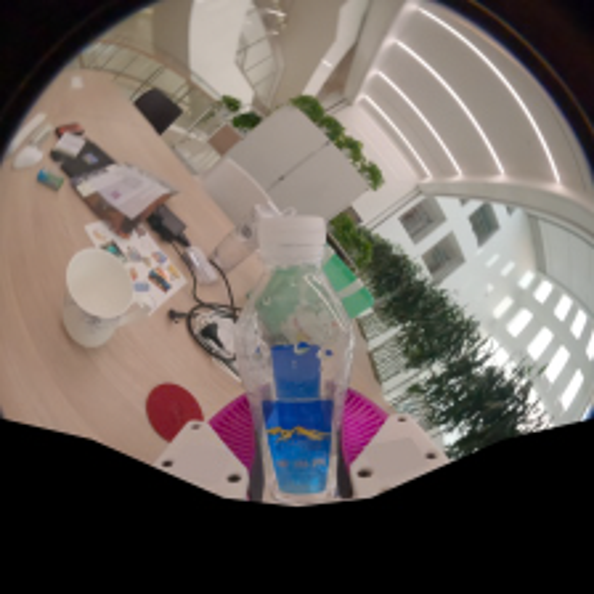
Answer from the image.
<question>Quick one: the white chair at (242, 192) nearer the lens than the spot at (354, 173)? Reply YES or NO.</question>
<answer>YES</answer>
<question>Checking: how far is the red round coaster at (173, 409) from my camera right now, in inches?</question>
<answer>9.6 in</answer>
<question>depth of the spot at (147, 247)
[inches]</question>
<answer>14.8 in</answer>
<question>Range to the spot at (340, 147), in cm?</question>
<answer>242.2 cm</answer>
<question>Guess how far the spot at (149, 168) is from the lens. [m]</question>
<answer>0.537 m</answer>
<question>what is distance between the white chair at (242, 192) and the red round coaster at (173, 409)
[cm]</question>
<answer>88.3 cm</answer>
